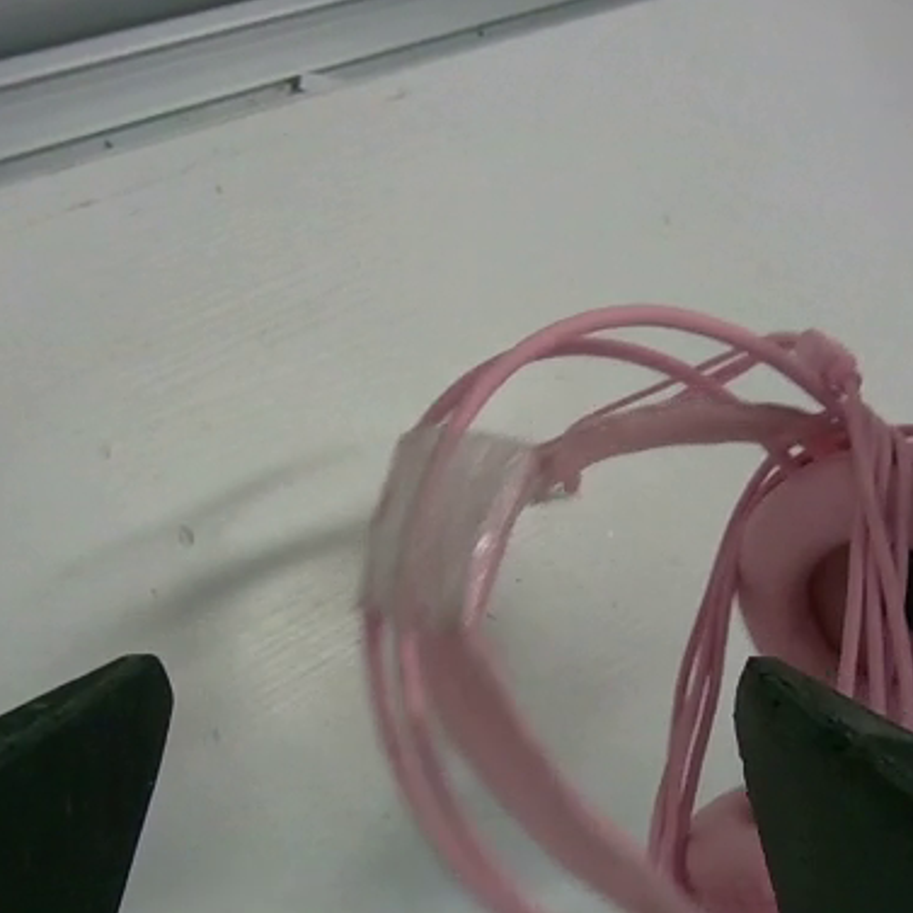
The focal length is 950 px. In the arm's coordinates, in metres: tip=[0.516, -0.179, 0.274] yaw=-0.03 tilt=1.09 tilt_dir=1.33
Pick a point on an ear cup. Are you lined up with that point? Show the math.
Ear cup: at (793, 572)
Where the gripper would land if lowered straight down: (232, 711)
Gap right in the picture ≈ 0.131 m
Gap up in the picture ≈ 0.035 m
Picture right, in the arm's axes = (cos(yaw), sin(yaw)) = (cos(-0.03), sin(-0.03)) = (1.000, -0.030)
Picture up, in the arm's axes = (-sin(yaw), cos(yaw)) = (0.030, 1.000)
Move = gap right × picture right + gap up × picture up = 0.131 × (1.000, -0.030) + 0.035 × (0.030, 1.000) = (0.132, 0.031) m
New position = tip + move = (0.516, -0.179) + (0.132, 0.031) = (0.648, -0.148) m
Distance to move = √(0.132² + 0.031²) = 0.136 m
Lined up (within 0.02 m)? 0.136 ≥ 0.02, so no
